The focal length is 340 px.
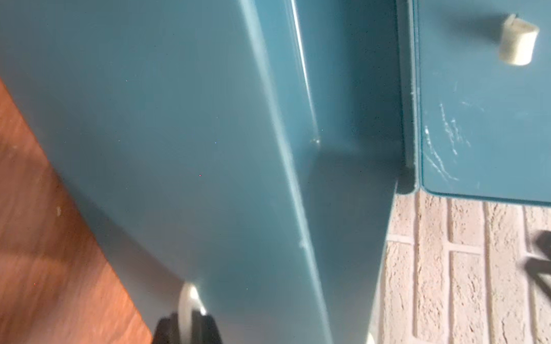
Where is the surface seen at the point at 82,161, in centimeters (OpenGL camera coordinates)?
(-4.8, 0.2, -7.8)

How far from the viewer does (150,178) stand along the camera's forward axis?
2.92 inches

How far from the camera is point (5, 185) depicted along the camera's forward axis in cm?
7.2

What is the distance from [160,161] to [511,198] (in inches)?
8.64

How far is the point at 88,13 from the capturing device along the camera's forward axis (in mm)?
53

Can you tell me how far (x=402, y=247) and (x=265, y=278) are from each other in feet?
2.14

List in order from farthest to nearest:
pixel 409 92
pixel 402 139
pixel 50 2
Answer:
pixel 402 139, pixel 409 92, pixel 50 2

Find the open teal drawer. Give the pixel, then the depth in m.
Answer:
(155, 54), 0.055 m

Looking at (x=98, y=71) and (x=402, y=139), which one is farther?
(x=402, y=139)

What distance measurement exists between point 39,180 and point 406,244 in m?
0.68

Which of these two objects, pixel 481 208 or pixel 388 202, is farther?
pixel 481 208

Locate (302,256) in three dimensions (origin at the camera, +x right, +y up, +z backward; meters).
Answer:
(0.004, -0.016, -0.076)

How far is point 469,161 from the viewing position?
0.734 feet

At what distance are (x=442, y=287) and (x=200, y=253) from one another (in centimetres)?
65.2

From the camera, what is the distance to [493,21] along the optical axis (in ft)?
0.58

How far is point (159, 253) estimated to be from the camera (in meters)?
0.09

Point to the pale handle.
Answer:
(188,298)

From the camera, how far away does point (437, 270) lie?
667 mm

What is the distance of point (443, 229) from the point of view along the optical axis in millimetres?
678
